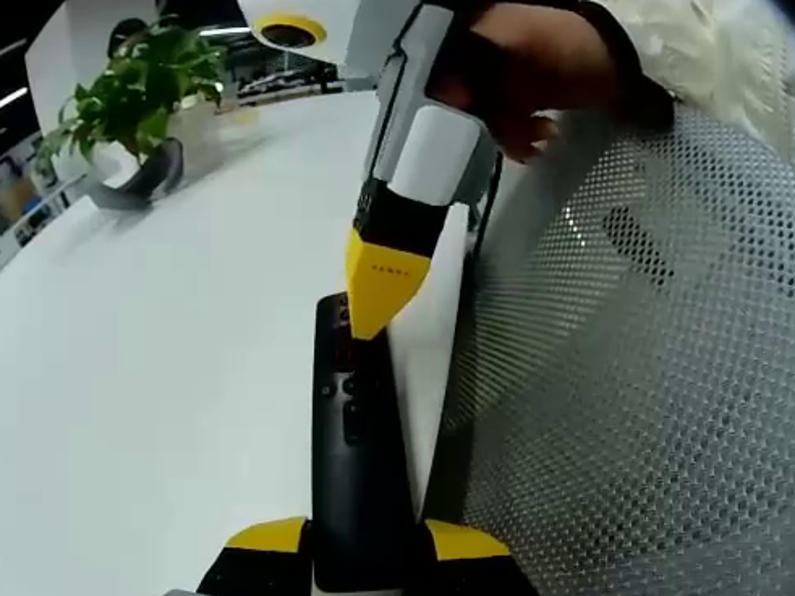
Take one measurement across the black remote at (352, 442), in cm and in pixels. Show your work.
Real span: about 3.4 cm
Edge pixels: (313, 442), (402, 442)
Span in the image = 402 - 313 = 89 px
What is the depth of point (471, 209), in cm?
27.8
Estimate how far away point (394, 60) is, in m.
0.100
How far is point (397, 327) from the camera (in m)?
0.188
